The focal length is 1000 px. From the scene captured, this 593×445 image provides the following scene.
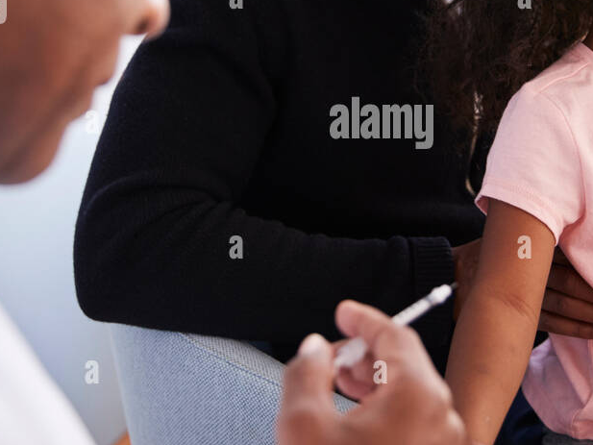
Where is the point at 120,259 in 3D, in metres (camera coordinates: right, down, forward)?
(-0.18, 0.04, 1.04)

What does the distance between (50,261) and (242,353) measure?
50 cm

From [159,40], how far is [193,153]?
0.45 ft

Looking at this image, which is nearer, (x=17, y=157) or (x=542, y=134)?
(x=17, y=157)

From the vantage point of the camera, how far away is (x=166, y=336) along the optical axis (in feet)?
3.43

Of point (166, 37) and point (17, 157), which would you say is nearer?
point (17, 157)

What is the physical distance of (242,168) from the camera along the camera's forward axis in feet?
3.65

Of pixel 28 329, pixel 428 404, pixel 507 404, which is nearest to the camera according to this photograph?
pixel 428 404

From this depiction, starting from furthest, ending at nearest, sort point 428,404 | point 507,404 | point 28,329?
point 28,329, point 507,404, point 428,404

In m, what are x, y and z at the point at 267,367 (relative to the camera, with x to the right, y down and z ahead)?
(-0.03, 0.14, 1.00)

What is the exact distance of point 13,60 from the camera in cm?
51

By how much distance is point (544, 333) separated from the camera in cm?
108

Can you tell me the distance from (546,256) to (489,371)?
0.12 meters

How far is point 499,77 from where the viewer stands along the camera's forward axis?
3.34 ft

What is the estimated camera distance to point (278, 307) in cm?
103

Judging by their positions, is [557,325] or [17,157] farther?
[557,325]

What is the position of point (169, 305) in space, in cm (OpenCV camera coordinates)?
(-13, 8, 103)

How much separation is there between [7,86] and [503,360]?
50cm

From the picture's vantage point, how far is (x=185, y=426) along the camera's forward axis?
1054 millimetres

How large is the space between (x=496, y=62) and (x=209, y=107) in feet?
1.02

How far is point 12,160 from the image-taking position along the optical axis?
556mm

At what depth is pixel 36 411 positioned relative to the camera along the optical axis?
1.51 ft

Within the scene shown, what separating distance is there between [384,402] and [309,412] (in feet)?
0.13
